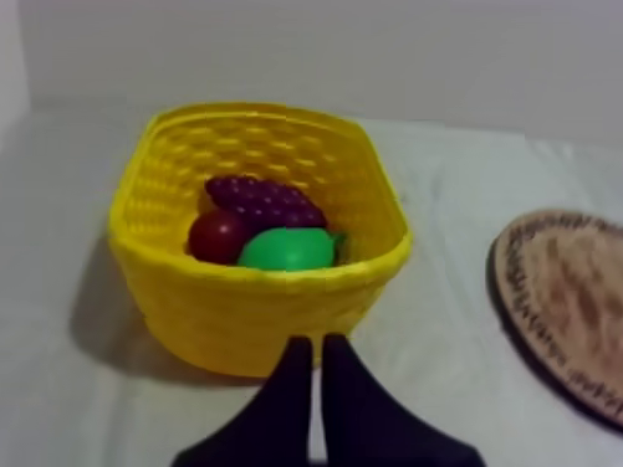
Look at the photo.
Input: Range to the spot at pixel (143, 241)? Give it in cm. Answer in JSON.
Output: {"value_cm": 34.2}
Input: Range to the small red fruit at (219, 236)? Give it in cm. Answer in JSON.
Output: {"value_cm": 37.1}
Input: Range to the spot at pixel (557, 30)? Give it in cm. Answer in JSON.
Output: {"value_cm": 64.7}
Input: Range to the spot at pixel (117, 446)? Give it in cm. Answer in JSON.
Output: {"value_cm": 26.3}
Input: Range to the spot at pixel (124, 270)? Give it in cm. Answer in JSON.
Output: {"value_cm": 26.9}
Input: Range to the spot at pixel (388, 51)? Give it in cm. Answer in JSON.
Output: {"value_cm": 66.2}
